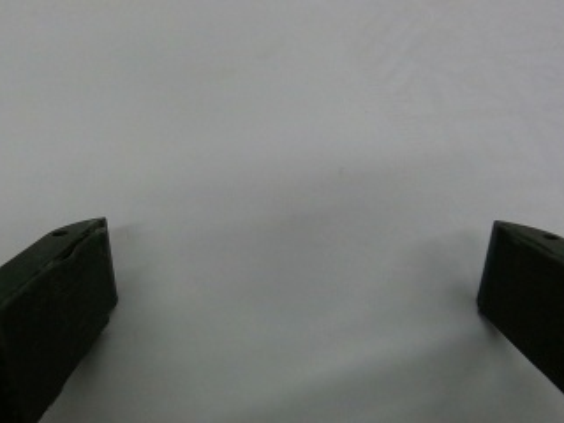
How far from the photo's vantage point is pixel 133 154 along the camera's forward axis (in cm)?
12.3

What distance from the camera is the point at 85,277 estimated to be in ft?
0.25

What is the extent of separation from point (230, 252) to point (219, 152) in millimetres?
35

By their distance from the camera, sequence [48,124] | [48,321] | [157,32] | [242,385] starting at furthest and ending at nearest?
1. [157,32]
2. [48,124]
3. [242,385]
4. [48,321]

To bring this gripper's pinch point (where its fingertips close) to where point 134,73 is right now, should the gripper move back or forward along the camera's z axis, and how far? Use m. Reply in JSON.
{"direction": "forward", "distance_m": 0.024}

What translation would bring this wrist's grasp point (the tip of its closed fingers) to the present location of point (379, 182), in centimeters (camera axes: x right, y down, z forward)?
(2.8, -1.7, 0.7)

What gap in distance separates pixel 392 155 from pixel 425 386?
68 millimetres

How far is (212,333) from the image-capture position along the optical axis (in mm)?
100

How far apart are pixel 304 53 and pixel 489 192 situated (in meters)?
0.08

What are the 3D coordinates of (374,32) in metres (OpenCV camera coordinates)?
(0.036, -0.070, 0.151)

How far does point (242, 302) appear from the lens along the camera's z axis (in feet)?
0.34

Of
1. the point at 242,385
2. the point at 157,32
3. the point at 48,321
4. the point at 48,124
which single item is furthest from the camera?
the point at 157,32

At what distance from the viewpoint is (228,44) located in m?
0.15

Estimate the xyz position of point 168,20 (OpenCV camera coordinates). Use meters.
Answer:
(-0.046, -0.077, 0.151)

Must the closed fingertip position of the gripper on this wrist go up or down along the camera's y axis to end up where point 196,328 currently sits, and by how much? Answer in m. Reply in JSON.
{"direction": "down", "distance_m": 0.024}

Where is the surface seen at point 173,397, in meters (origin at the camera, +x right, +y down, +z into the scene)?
(-0.027, 0.046, 0.093)

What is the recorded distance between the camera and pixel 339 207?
0.12 metres

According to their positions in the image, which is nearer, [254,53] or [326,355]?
[326,355]

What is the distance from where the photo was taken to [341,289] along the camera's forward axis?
10.6 centimetres

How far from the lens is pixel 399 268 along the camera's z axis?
0.11 m

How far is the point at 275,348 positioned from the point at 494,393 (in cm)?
5.5

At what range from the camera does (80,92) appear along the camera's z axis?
0.13 m

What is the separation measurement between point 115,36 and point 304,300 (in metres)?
0.12

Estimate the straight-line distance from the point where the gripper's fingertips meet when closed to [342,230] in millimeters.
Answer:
15

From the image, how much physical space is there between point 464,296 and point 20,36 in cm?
18.4

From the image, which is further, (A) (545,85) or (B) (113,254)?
(A) (545,85)
